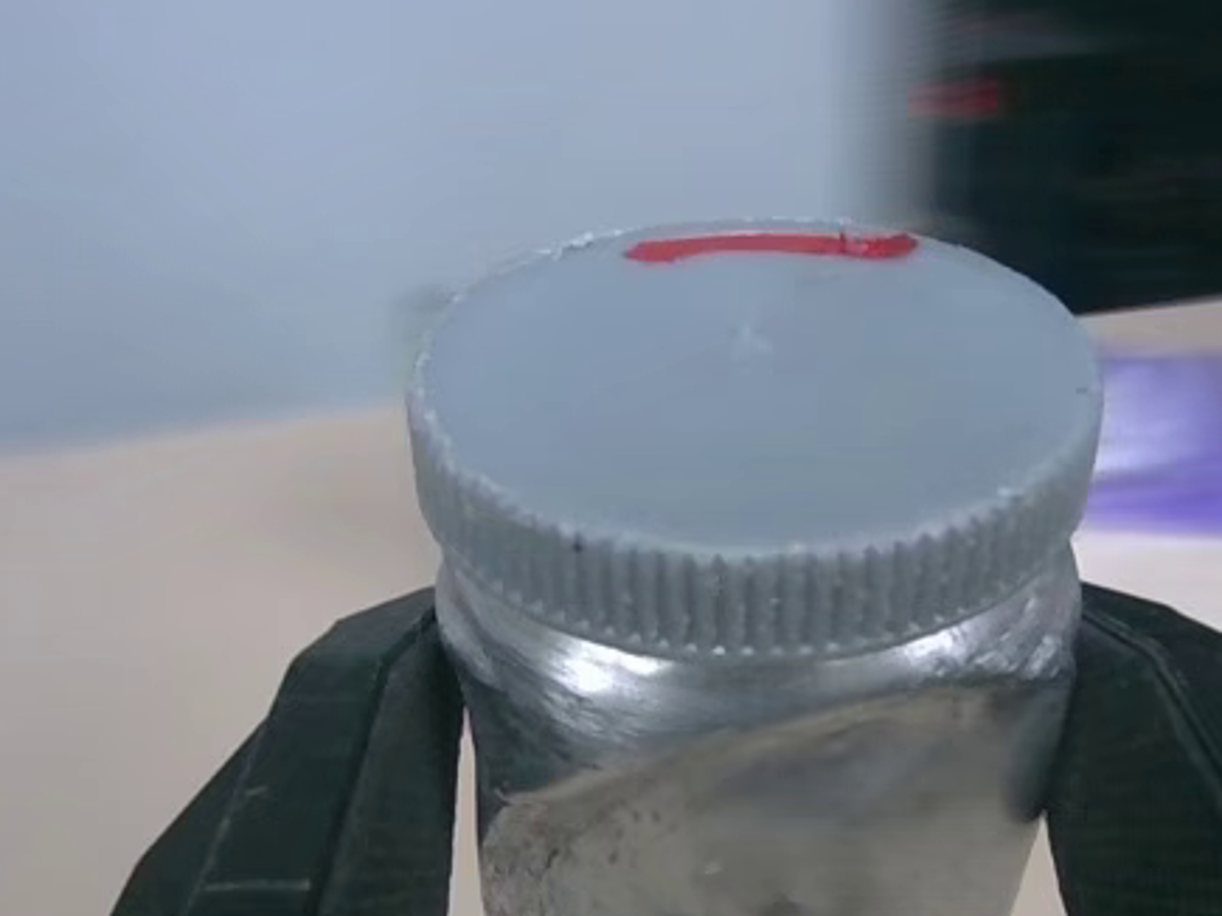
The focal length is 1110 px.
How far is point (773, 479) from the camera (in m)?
0.069
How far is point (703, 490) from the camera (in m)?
0.069
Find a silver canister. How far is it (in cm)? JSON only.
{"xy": [754, 476], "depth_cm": 7.0}
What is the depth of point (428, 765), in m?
0.083
